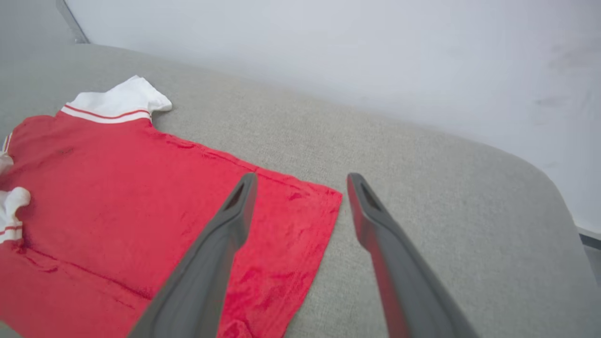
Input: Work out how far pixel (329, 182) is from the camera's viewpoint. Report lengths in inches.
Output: Approx. 11.2 inches
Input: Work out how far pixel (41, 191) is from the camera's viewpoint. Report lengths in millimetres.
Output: Approx. 252 millimetres
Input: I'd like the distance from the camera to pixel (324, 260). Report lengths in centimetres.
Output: Approx. 22.5 centimetres
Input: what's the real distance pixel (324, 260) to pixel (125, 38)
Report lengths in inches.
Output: Approx. 39.5 inches
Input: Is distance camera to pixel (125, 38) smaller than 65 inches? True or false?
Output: True
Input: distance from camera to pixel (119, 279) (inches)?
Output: Approx. 8.0 inches
